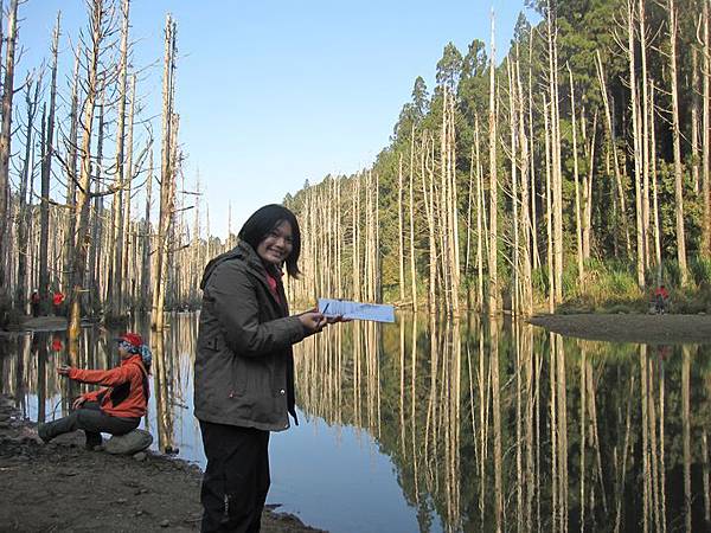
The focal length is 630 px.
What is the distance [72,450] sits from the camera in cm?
595

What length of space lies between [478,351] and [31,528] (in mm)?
12671

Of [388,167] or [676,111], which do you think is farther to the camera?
[388,167]

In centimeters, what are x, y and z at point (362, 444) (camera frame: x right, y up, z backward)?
(7, -193, -682)

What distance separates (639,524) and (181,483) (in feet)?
11.2

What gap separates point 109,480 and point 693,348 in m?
13.9

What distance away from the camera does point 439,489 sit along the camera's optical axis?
4.98 m

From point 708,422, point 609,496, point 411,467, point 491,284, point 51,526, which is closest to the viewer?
point 51,526

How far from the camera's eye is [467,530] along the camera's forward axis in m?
4.19

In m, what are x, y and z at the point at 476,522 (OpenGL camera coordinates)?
(0.83, -1.75, -4.29)

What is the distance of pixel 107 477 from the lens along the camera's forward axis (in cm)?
509

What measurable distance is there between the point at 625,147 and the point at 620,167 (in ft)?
3.57

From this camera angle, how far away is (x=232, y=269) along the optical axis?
2.67 meters

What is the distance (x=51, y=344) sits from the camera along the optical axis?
1700cm

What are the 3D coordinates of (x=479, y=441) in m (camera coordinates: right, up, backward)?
(1.27, -1.79, -6.43)

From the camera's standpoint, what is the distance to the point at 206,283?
2729 mm

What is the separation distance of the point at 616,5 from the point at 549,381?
24.5m

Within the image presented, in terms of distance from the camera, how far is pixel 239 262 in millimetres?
2707

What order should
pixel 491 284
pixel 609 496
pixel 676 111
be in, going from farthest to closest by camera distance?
pixel 491 284
pixel 676 111
pixel 609 496

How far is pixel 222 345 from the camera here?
265cm

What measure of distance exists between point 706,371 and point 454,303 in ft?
67.6

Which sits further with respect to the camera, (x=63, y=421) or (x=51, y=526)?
(x=63, y=421)

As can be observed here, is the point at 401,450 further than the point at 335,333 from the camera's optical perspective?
No
